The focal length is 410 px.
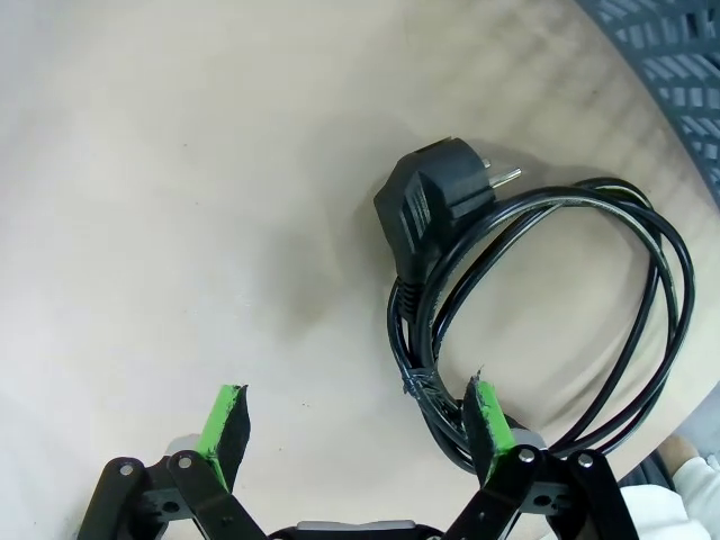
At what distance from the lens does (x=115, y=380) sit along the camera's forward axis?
0.652 feet

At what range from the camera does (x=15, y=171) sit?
0.158 meters

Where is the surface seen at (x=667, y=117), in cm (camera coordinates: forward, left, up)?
(14.9, -15.3, 7.9)

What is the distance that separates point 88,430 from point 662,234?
360mm

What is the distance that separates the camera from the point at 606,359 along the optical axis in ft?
0.633

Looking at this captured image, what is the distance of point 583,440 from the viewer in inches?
7.18

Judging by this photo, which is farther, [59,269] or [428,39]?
[59,269]

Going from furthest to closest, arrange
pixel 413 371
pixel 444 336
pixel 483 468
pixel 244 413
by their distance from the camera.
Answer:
pixel 444 336, pixel 413 371, pixel 244 413, pixel 483 468

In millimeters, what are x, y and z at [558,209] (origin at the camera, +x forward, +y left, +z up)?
(167, -90, 30)

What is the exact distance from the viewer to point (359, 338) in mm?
187

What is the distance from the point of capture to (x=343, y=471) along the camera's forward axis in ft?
0.712

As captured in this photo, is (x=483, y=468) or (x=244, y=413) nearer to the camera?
(x=483, y=468)

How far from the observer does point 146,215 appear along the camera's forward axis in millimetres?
168

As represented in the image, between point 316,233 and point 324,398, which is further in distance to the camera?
point 324,398

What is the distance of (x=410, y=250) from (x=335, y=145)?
54 millimetres

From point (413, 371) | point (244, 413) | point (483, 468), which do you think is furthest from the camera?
point (413, 371)

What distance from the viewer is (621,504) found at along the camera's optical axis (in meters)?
0.069

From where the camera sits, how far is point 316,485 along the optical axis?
0.221 meters

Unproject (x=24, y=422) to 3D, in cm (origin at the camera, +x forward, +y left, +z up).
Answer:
(21.7, 25.3, -11.0)

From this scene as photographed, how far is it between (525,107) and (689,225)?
11.7 cm

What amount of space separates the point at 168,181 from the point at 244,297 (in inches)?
2.48

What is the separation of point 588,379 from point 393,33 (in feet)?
0.656

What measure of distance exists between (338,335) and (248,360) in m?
0.047
